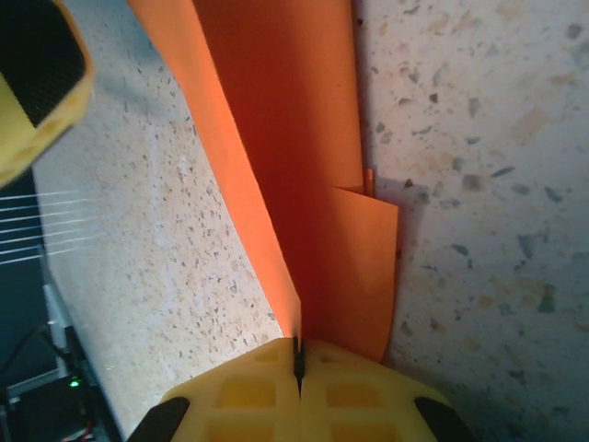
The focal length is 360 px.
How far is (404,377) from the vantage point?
0.226 feet

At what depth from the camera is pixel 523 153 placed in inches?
2.08

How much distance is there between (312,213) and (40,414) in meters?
0.44

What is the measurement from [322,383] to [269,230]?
39 mm

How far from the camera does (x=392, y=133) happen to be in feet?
0.23

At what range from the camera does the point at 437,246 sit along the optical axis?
66 mm

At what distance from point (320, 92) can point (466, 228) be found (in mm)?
39

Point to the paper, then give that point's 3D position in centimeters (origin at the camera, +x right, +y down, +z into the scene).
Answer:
(294, 138), at (0.0, -1.9, 7.9)

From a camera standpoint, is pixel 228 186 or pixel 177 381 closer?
pixel 228 186

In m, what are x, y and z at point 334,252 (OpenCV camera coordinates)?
(0.009, 0.006, 0.081)

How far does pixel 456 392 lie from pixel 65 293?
517mm

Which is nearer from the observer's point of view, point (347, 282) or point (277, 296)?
point (347, 282)

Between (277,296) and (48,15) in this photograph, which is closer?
(48,15)

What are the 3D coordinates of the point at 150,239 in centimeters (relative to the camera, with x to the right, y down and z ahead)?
(-7.4, 0.8, 18.2)

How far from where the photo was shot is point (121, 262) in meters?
0.23

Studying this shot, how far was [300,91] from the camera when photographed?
76 millimetres

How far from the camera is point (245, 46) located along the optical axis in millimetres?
80

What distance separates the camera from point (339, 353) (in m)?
0.08
